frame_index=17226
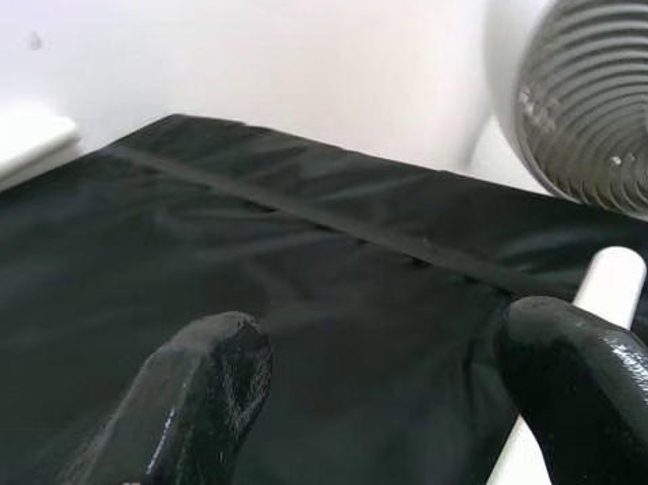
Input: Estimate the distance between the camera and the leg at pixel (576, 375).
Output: Approximately 2.8 inches
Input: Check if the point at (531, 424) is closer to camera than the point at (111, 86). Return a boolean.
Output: True
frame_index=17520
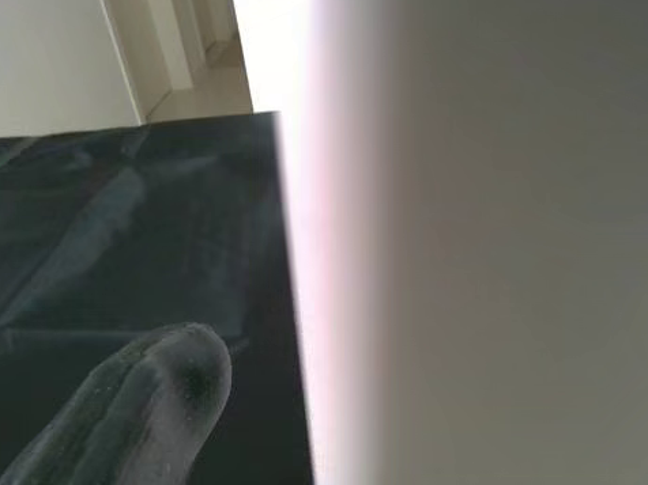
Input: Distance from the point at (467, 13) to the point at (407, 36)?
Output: Approximately 0.3 inches
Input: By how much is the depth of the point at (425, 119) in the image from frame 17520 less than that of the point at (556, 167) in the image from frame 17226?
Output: 13.2 inches
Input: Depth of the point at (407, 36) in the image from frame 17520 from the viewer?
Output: Approximately 2.4 inches
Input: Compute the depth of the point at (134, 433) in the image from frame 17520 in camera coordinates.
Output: Approximately 2.7 inches
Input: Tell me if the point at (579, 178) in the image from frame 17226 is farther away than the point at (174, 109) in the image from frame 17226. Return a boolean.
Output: False
